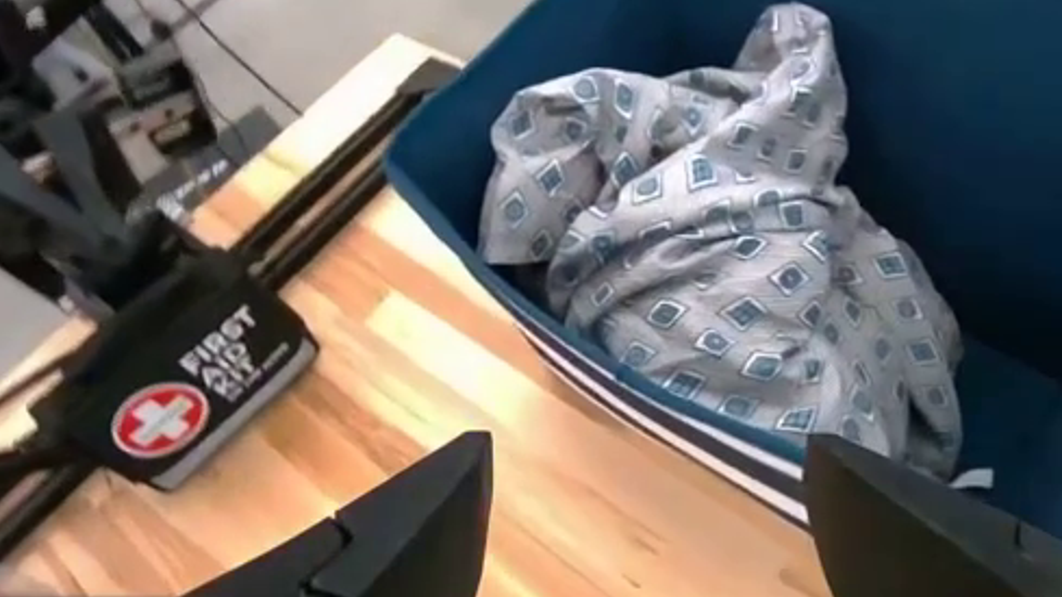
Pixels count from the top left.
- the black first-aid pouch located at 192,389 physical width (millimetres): 175
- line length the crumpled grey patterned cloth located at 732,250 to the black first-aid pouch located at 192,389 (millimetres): 428
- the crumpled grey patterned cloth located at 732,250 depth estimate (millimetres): 368
